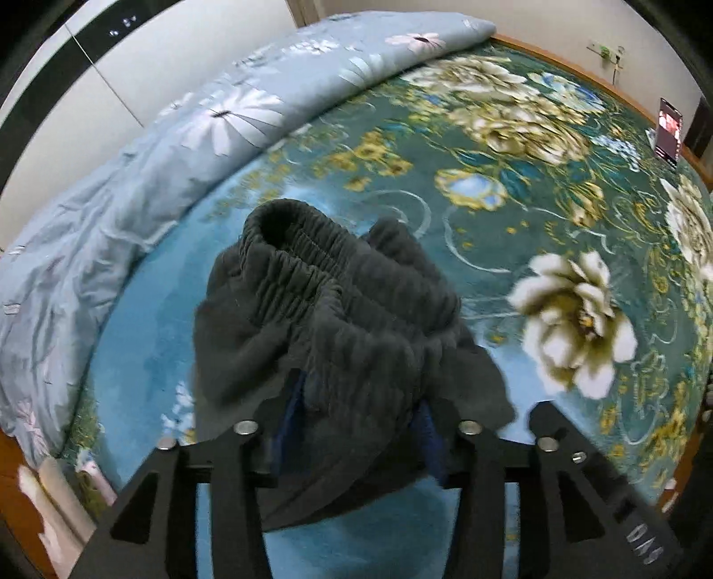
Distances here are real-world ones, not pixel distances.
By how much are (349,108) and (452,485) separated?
606 millimetres

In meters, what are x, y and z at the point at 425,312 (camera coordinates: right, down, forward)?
(0.030, 0.003, 0.114)

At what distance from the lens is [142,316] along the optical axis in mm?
345

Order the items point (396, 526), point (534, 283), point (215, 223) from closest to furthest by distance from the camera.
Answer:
point (396, 526)
point (534, 283)
point (215, 223)

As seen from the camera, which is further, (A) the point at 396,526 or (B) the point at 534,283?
(B) the point at 534,283

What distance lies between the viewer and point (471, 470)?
56 mm

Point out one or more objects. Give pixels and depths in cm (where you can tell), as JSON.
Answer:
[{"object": "elastic waistband", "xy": [321, 312]}, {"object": "lit phone", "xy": [669, 129]}, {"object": "light blue flowered quilt", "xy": [156, 147], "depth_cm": 40.1}, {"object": "floral bedspread", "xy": [513, 187], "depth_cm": 30.8}]

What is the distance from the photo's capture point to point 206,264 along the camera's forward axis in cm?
35.4

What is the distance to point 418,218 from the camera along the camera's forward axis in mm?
315

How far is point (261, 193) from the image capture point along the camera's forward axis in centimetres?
39.2

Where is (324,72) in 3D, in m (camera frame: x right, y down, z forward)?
(-0.068, -0.512, 0.440)

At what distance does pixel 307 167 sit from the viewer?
1.302 feet

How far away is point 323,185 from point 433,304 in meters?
0.319

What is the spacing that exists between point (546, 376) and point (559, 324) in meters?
0.059

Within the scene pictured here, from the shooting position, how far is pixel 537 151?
1.090ft

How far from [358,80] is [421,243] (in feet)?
1.348

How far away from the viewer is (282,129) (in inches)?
16.24

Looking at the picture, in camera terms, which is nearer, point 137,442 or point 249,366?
point 249,366
